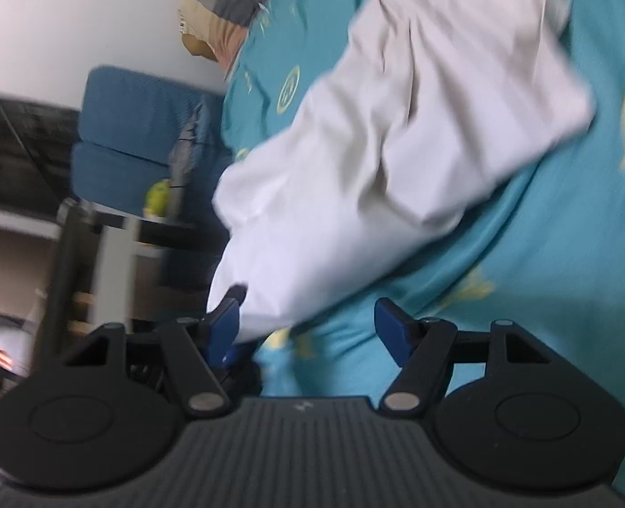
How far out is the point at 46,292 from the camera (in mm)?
584

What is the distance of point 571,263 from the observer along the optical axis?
125 mm

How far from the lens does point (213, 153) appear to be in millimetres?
1012

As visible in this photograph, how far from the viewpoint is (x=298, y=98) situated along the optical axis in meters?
0.424

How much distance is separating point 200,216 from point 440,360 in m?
1.151

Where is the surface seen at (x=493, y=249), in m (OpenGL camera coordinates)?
(0.099, 0.001, -0.165)

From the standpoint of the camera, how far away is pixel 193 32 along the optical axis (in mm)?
885

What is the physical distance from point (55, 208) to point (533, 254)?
221.2 cm

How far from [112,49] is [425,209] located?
4.565 feet

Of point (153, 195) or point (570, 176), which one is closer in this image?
point (570, 176)

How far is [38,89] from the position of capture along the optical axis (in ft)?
3.150

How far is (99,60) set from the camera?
0.976 m

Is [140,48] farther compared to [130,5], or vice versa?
[140,48]

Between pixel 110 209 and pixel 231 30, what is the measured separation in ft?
3.767

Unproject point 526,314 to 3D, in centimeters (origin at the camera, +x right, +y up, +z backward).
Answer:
(10.8, -3.3, -14.3)

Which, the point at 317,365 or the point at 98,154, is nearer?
the point at 317,365

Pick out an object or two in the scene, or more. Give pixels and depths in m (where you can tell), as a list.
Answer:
- white garment (390, 136)
- blue chair (138, 141): 1.239 m

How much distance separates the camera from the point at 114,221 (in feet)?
2.510
